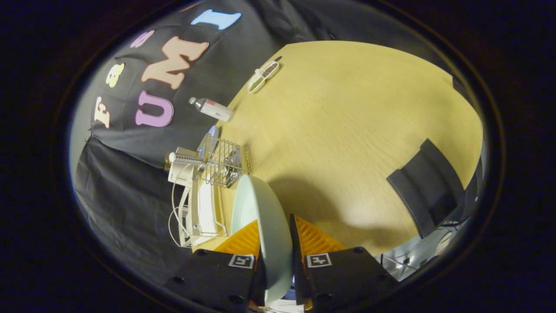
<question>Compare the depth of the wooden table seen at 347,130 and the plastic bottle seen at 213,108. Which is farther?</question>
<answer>the plastic bottle</answer>
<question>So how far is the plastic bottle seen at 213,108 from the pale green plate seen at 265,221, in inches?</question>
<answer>20.6 inches</answer>
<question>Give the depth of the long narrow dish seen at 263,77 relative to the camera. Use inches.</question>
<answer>16.4 inches</answer>
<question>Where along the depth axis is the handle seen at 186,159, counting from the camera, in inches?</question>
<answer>7.0 inches</answer>
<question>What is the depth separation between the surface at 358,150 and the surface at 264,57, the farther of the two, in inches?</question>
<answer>16.7 inches</answer>
